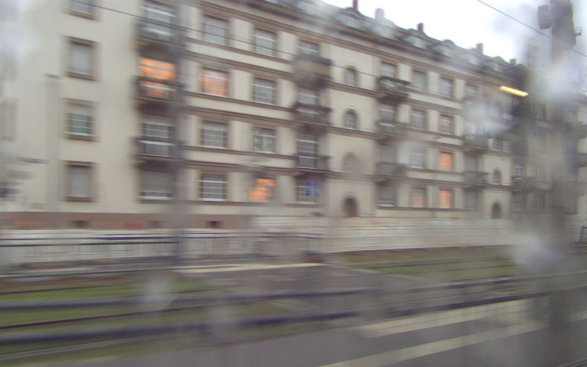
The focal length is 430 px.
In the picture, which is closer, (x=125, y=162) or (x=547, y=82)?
(x=547, y=82)

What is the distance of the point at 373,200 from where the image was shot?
34.5 m

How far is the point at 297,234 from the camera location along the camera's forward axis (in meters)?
16.3

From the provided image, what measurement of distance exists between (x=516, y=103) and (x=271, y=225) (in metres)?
12.4

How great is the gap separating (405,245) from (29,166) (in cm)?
1889

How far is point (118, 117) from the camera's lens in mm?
23548

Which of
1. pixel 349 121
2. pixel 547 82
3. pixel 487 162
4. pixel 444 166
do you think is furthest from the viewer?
pixel 487 162

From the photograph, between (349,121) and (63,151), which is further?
(349,121)

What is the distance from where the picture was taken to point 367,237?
18.6m

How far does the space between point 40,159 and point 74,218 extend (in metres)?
3.41

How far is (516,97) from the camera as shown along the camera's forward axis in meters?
6.89

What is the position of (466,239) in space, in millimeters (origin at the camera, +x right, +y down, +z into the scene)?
(8785, 2768, 22624)

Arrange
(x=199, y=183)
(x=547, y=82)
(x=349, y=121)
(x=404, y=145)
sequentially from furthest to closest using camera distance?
(x=404, y=145)
(x=349, y=121)
(x=199, y=183)
(x=547, y=82)

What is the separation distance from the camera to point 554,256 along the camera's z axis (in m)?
4.42

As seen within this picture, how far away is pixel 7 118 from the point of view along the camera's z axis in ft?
74.4

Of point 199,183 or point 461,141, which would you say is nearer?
point 199,183

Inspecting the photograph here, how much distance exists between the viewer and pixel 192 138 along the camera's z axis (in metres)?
26.0

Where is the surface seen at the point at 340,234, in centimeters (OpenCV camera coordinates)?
(192, 202, 1779)

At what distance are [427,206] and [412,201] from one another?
1542 mm

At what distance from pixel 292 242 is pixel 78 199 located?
1288 centimetres

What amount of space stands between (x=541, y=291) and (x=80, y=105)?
23615 millimetres

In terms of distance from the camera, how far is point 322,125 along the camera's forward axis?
103ft

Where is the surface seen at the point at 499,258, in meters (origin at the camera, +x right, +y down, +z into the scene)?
(7.69, 2.75, 16.67)
